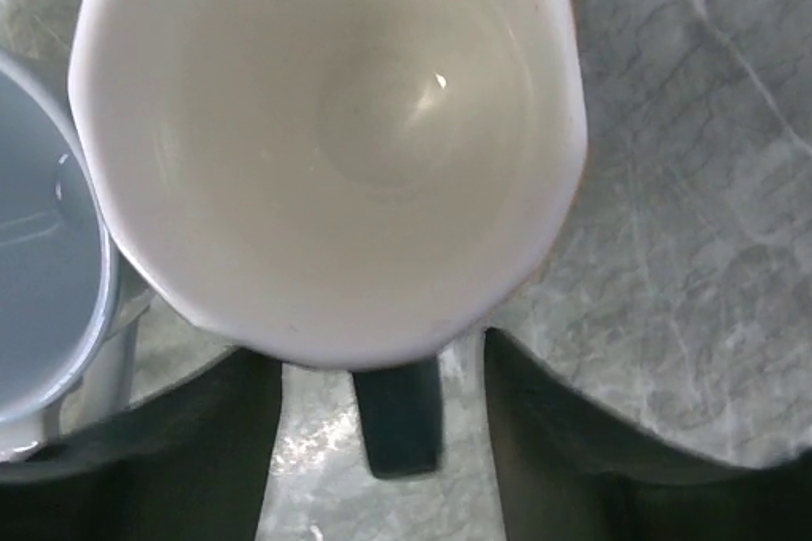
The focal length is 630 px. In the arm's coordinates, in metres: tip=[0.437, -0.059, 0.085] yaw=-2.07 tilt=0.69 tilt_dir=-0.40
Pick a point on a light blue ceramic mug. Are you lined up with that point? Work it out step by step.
Light blue ceramic mug: pixel (15, 301)
Spot straight below the gripper: (407, 280)
Offset right in the image ≈ -0.092 m
Offset up in the image ≈ 0.009 m (measured parallel to the ground, though from here the point appears below the landing spot)
Image right, in the arm's axes = (cos(yaw), sin(yaw)) = (cos(-2.07), sin(-2.07)) = (-0.479, -0.878)
Image up, in the arm's axes = (-sin(yaw), cos(yaw)) = (0.878, -0.479)
Move = offset right * image right + offset up * image up = -0.092 * (-0.479, -0.878) + 0.009 * (0.878, -0.479) = (0.052, 0.076) m
New position = tip + move = (0.437, -0.059) + (0.052, 0.076) = (0.489, 0.017) m
Distance to move = sqrt(0.052^2 + 0.076^2) = 0.092 m
Lined up (within 0.02 m)? 0.092 >= 0.02, so no
